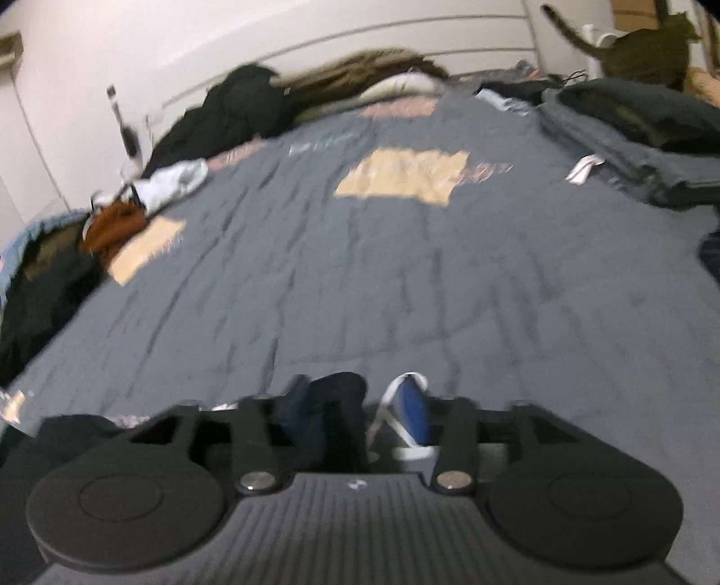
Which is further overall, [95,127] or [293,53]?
[95,127]

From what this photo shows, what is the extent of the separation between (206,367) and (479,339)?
0.750 ft

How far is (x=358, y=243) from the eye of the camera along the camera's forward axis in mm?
362

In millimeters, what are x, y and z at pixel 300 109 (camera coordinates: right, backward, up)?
(-185, -967, 640)

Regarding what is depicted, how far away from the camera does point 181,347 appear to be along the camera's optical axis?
30.3cm

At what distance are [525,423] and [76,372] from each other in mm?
487

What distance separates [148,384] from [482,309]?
0.31 meters

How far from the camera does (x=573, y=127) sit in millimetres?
383

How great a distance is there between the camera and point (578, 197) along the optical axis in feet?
1.04

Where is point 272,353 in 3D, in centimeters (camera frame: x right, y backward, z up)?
(-6.9, -27.0, -4.2)

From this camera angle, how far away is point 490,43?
3.272ft

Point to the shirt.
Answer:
(59, 432)

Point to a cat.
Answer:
(644,45)

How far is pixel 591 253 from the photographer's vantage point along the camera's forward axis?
9.93 inches

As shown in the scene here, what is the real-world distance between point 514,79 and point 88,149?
2.22 metres

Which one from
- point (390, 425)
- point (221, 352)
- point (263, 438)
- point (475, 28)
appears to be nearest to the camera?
point (263, 438)

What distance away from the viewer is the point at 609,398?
0.16 meters

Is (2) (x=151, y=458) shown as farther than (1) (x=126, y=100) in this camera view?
No

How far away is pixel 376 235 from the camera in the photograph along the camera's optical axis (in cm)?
36.6
